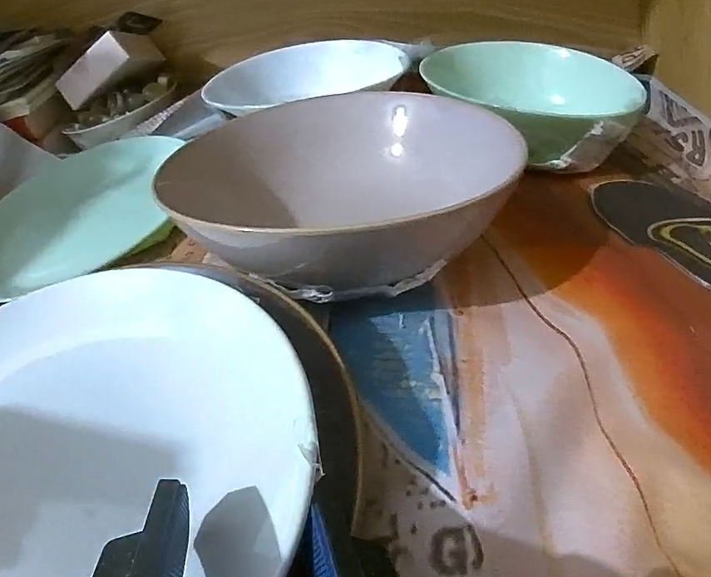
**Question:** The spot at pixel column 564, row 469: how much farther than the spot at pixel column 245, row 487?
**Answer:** 2.4cm more distance.

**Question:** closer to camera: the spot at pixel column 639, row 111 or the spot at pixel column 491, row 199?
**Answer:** Pretty sure it's the spot at pixel column 491, row 199.

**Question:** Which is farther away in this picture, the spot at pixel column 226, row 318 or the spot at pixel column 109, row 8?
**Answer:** Farther: the spot at pixel column 109, row 8

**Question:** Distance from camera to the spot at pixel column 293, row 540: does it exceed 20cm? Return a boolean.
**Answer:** False

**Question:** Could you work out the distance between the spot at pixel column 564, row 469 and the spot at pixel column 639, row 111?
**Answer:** approx 21.2cm

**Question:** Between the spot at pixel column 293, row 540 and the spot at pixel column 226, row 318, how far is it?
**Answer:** ~7.6cm

